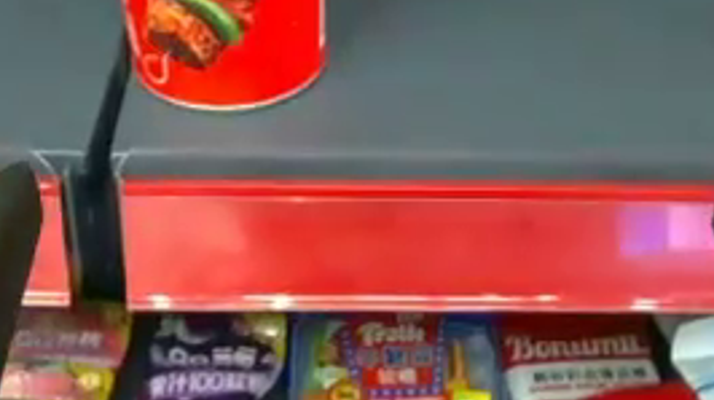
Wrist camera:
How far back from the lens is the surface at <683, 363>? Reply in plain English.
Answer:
The surface at <683, 363> has a depth from the camera of 25.6 in.
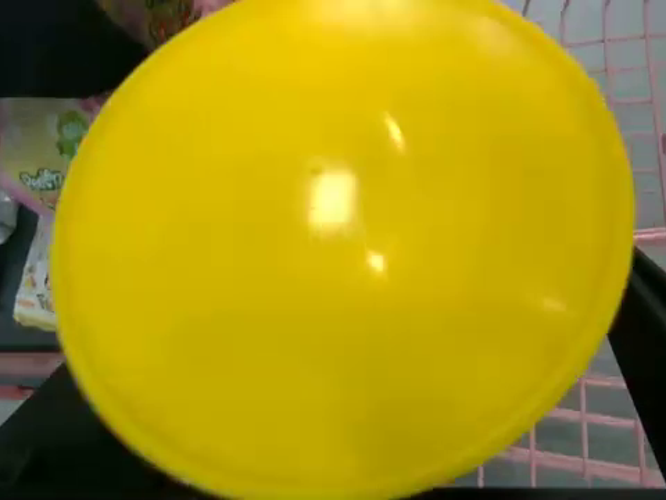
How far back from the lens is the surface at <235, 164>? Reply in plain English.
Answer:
The surface at <235, 164> has a depth from the camera of 2.9 in.
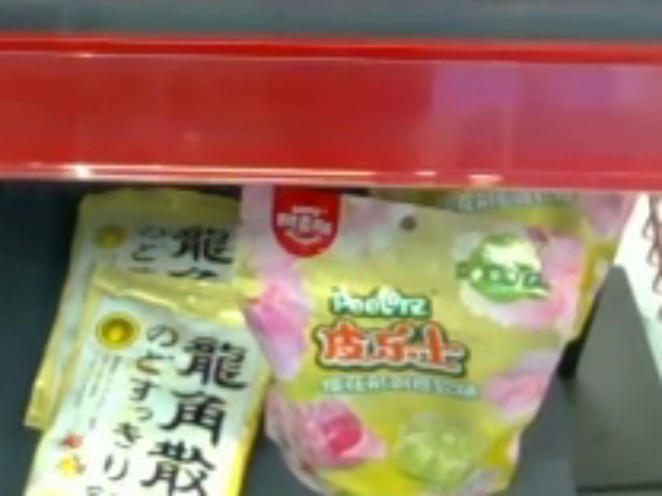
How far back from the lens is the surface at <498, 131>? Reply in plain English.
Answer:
The surface at <498, 131> has a depth from the camera of 11.0 in.
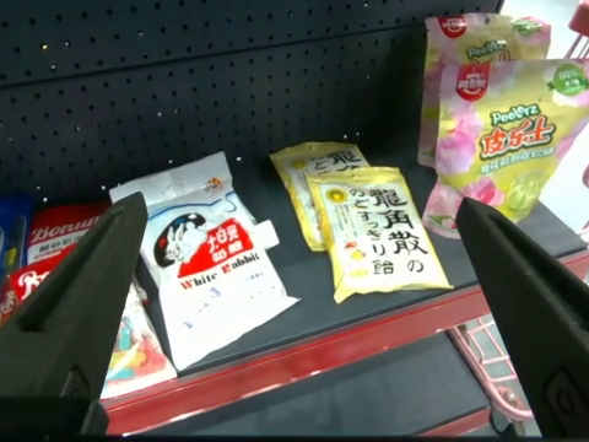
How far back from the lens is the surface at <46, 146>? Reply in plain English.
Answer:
The surface at <46, 146> has a depth from the camera of 18.4 in.
